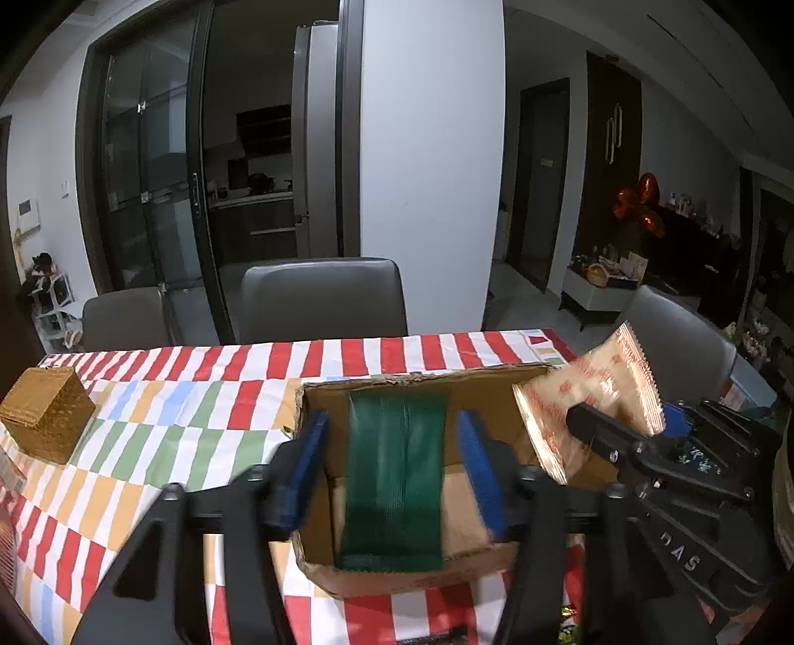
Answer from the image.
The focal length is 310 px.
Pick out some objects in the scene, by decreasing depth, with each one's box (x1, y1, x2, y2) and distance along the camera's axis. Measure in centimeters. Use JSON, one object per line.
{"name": "silver refrigerator", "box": [291, 21, 339, 258], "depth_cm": 108.6}
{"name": "gray leather chair", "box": [239, 258, 407, 344], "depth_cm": 66.9}
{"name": "cardboard box", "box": [292, 364, 616, 597], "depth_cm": 13.1}

